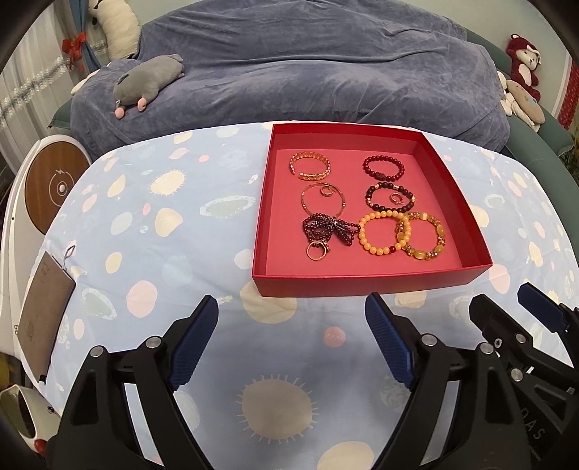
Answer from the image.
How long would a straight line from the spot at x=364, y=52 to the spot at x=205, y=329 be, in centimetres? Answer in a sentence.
The direct distance between the spot at x=364, y=52 and the spot at x=205, y=329 works out to 127.4 centimeters.
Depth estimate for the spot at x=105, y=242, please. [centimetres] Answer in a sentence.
The spot at x=105, y=242 sits 25.4 centimeters from the camera.
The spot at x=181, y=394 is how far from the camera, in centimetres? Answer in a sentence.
The camera sees the spot at x=181, y=394 at a depth of 15.2 centimeters.
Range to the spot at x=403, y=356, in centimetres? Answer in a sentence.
The camera's distance to the spot at x=403, y=356 comes out to 6.3 centimeters.
